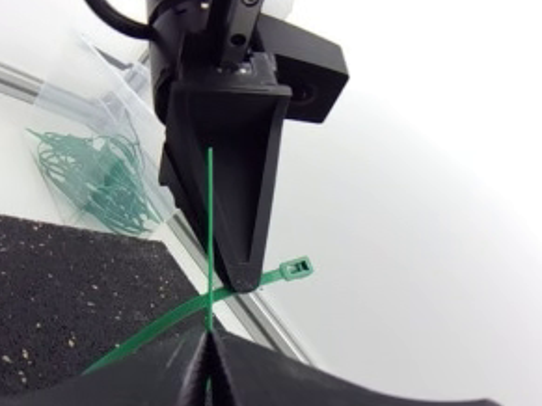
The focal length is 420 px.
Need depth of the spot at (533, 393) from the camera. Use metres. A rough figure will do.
0.46
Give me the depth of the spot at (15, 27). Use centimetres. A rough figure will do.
57
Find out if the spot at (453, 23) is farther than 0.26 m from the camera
Yes.
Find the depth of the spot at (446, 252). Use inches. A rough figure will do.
22
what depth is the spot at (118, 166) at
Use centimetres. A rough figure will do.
43
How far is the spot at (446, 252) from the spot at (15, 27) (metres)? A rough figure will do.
0.76
